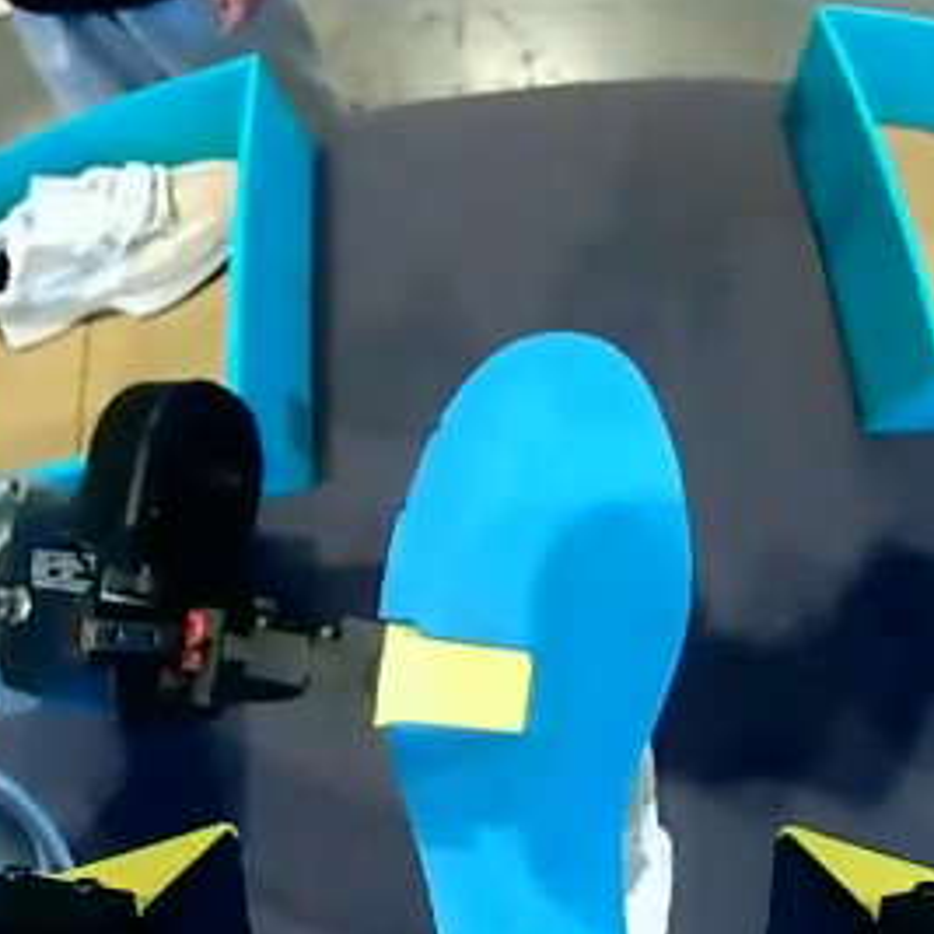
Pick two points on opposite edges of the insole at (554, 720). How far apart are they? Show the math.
Actual span ≈ 7.3 cm
Edge pixels: (380, 695), (651, 734)
Span in pixels = sqrt((651 - 380)^2 + (734 - 695)^2) = 274 px
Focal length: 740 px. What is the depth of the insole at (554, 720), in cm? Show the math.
Distance from the camera = focal length * actual span / span in pixels = 740 * 7.3 / 274 = 19.7 cm
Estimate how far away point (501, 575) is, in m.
0.208
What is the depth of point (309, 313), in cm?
52.3
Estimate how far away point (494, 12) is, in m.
1.390
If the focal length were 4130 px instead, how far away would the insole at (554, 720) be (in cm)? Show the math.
Distance from the camera = focal length * actual span / span in pixels = 4130 * 7.3 / 274 = 110.0 cm
